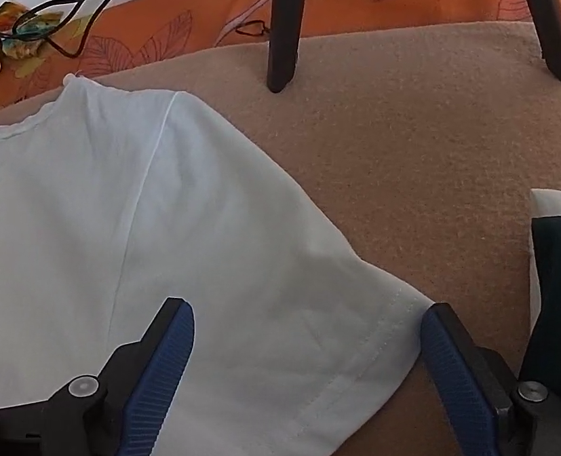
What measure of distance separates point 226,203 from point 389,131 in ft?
0.231

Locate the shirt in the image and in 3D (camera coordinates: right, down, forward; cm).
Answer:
(110, 240), at (-7.6, 0.7, 17.6)

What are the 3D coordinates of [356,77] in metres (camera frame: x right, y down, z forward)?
(0.033, -0.066, 0.172)

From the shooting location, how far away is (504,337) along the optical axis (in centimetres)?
11.3

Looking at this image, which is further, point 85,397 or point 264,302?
point 264,302

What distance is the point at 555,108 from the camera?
136mm

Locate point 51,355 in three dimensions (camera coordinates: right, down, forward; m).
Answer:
(-0.104, 0.059, 0.164)

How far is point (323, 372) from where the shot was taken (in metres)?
0.127

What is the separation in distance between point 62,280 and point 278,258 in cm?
11.0

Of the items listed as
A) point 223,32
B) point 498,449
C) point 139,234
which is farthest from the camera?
point 223,32

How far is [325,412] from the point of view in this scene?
121 millimetres

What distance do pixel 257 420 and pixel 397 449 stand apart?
46mm

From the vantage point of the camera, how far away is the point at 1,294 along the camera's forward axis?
191mm

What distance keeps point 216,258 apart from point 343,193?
2.11 inches

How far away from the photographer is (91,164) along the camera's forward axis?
199 millimetres

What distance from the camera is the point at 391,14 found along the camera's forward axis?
0.607 feet

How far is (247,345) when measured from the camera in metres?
0.140

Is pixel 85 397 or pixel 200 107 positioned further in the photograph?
pixel 200 107
